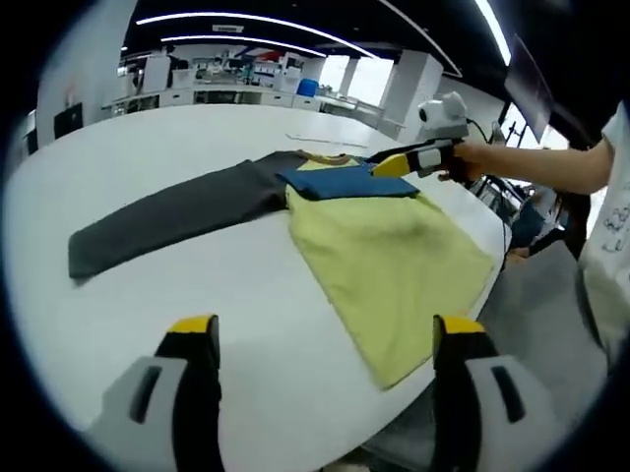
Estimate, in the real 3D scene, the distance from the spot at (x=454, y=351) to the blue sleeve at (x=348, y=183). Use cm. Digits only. 34.2
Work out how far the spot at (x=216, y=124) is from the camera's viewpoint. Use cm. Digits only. 51.2
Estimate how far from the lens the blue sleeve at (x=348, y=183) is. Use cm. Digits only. 37.9
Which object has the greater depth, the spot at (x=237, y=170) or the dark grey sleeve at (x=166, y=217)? spot at (x=237, y=170)
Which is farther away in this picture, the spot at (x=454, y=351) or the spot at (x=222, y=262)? spot at (x=222, y=262)
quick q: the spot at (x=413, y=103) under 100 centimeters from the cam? no
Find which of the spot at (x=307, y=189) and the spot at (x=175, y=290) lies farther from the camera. spot at (x=307, y=189)
